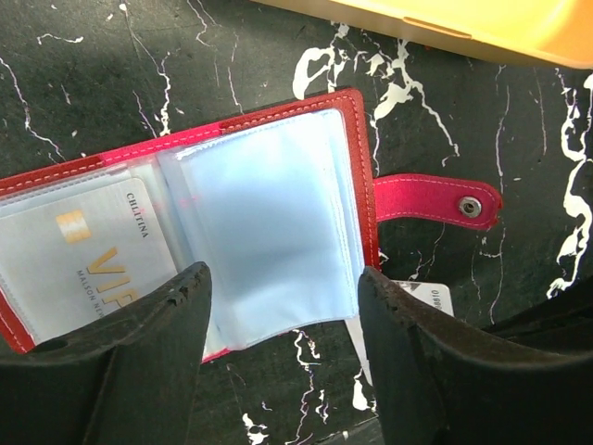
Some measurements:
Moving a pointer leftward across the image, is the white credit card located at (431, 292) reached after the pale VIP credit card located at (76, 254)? No.
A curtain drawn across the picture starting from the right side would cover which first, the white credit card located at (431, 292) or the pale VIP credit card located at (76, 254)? The white credit card.
